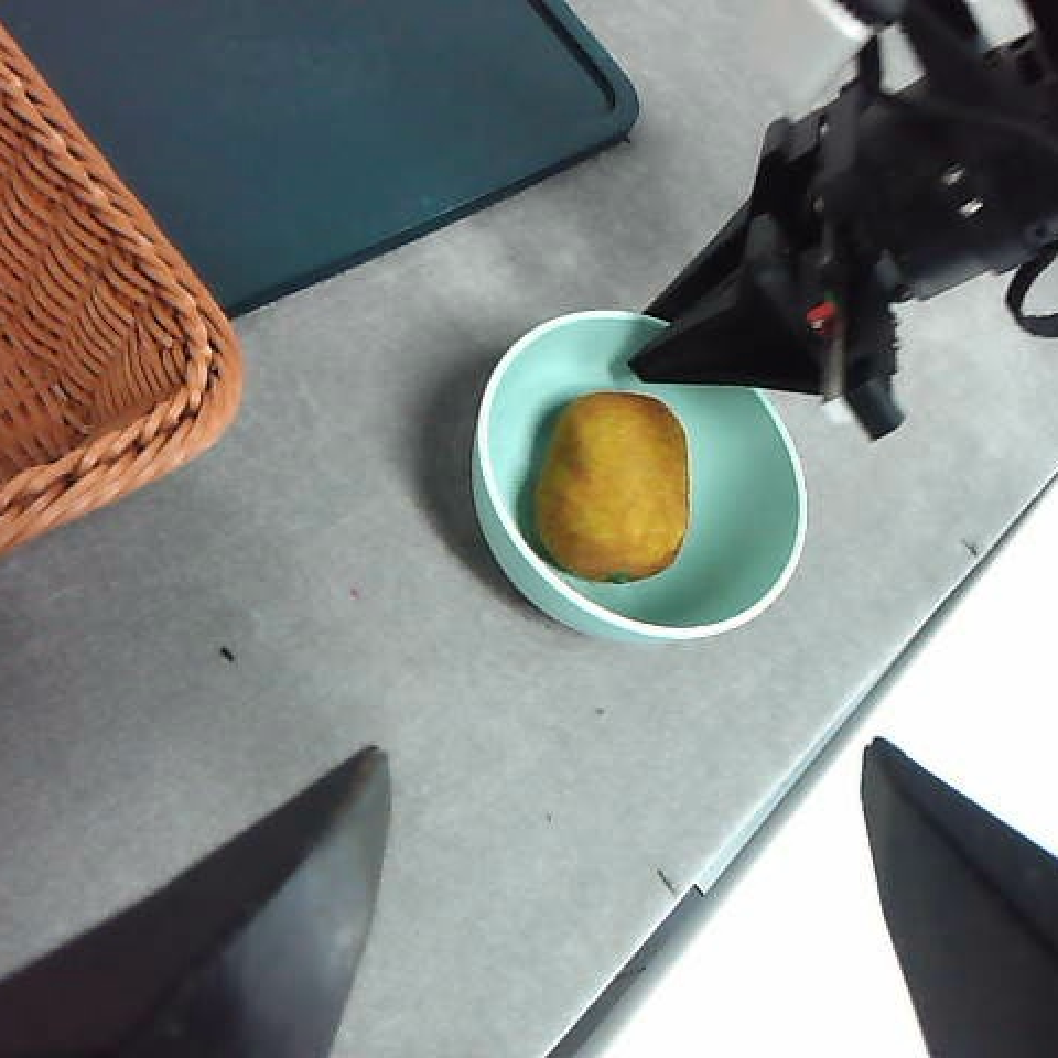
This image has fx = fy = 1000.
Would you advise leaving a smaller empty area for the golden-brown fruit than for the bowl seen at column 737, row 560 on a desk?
yes
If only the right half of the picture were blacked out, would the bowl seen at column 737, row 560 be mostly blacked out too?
yes
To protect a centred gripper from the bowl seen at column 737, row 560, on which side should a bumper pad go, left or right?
right
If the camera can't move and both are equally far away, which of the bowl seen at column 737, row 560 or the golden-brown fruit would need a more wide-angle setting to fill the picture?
the bowl
